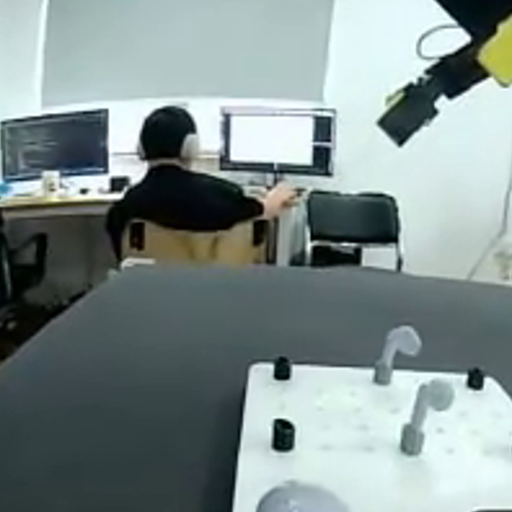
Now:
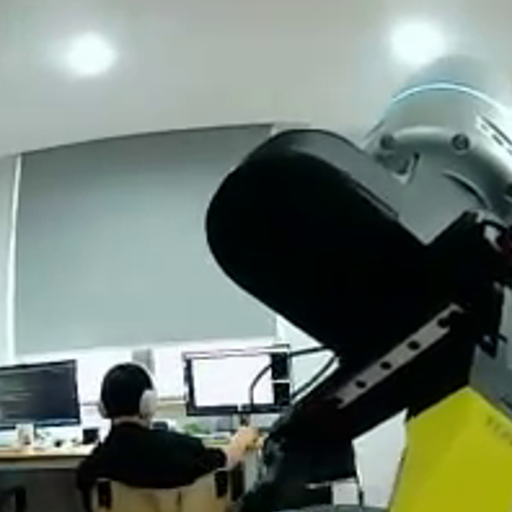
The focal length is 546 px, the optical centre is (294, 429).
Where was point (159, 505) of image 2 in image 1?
[193, 248]
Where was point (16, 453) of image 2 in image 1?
[40, 201]
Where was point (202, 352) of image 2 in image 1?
[242, 109]
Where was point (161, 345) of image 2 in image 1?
[199, 99]
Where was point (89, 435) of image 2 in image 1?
[117, 183]
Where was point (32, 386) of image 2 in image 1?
[59, 136]
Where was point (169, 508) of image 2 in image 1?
[203, 251]
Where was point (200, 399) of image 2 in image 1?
[235, 154]
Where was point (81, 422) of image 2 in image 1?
[109, 171]
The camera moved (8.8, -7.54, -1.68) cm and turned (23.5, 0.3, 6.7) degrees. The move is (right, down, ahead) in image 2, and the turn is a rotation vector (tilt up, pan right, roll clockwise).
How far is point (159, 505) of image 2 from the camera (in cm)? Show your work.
In image 1: (193, 248)
Lens distortion: too large to triangulate
Depth by eye ~ 166.4 cm
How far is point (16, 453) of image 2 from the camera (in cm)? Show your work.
In image 1: (40, 201)
Lens distortion: too large to triangulate
Depth by eye ~ 227.4 cm
